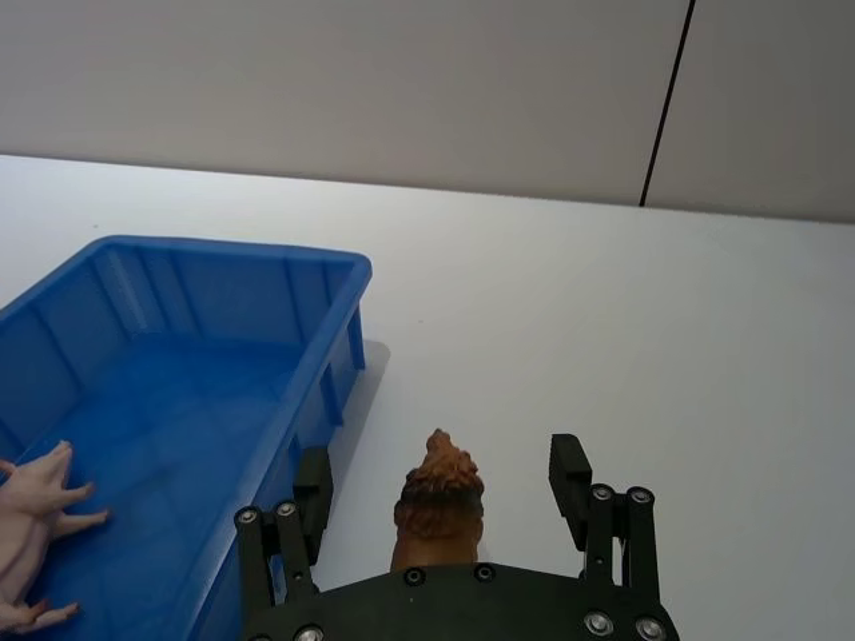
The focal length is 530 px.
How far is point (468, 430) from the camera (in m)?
0.30
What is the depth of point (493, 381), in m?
0.33
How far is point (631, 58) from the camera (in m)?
0.44
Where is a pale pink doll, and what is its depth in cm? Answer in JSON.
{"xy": [34, 536], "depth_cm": 22.1}
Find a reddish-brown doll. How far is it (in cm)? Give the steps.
Position in the image: (437, 501)
Edge pixels: (400, 499), (481, 504)
Span in the image = √((481 - 400)² + (504 - 499)²) = 81 px
True span ≈ 3.0 cm
Distance = focal length · true span / span in the image = 530 · 3.0 / 81 = 19.6 cm
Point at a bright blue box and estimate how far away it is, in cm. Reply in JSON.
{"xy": [229, 253], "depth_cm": 31.3}
